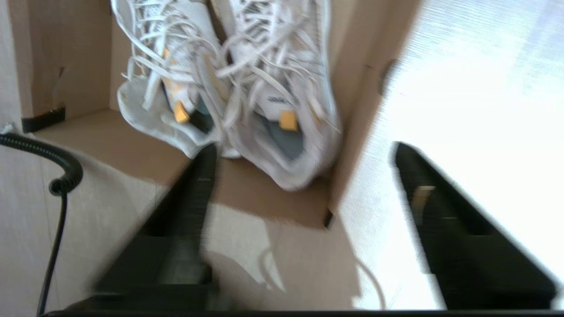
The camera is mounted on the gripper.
Input: Taking depth into account, what's the distance between the shoebox seen at (x=132, y=136) and the point at (x=168, y=13), in cm? No need to be exact. Just the number.
Output: 14
Input: Please tell me the depth of the shoebox seen at (x=132, y=136) as seen from the camera. Use cm. No need to be exact. Just the number.
Output: 32
Input: What is the distance between the camera and the point at (x=374, y=184), in cm? No need to be exact. Just the number.
Output: 38
